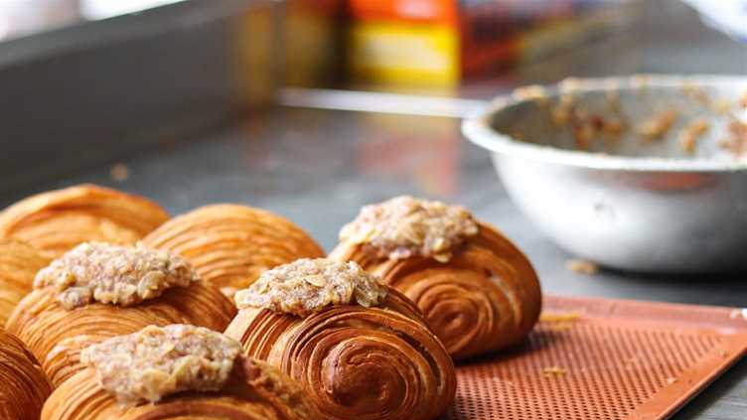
(1) Let me know the depth of the crumble topping at x=114, y=274. Use mm. Reply in plain English.
Solution: 1027mm.
(2) How far off is pixel x=398, y=387 from whoever took this picture? Use mm. Reply in plain English.
Solution: I'd estimate 999mm.
(3) So how far away from us is pixel x=46, y=225 in this picture? Use mm. Reply in plain English.
Solution: Approximately 1197mm.
(4) So how far is pixel x=46, y=225 from the crumble topping at x=114, y=274? Use mm. Reply in plain English.
Solution: Looks like 179mm.
(5) does pixel x=598, y=379 sit further than 500mm away from the lens
Solution: Yes.
(6) Along the viewing direction, how far away is pixel x=490, y=303? Use mm. Reply in plain English.
Solution: Around 1119mm.
